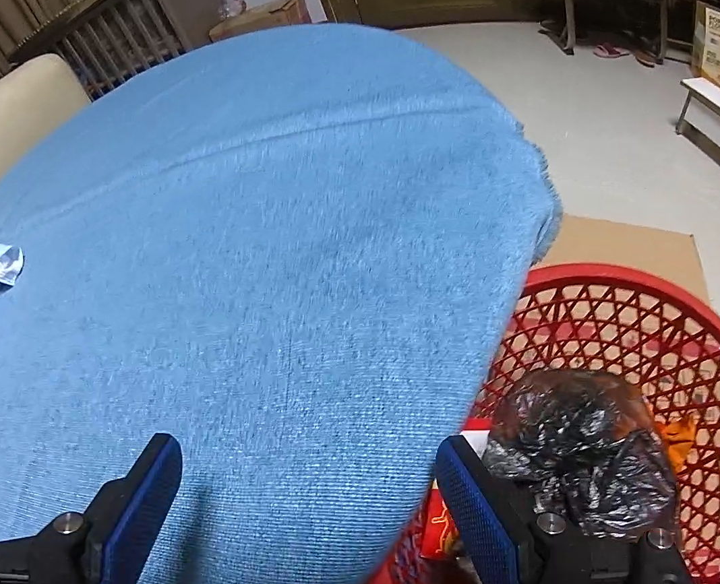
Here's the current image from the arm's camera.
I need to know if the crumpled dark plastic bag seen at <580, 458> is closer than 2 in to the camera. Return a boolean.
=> false
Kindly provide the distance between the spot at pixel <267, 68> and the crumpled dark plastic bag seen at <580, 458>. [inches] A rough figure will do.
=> 17
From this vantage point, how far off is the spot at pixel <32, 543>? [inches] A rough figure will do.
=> 2
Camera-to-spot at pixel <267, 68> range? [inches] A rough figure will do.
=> 16
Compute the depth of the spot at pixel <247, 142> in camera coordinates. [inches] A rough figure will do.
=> 11
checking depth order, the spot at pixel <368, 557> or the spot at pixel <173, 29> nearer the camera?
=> spot at pixel <368, 557>
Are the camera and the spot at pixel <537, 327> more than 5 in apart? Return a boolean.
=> true
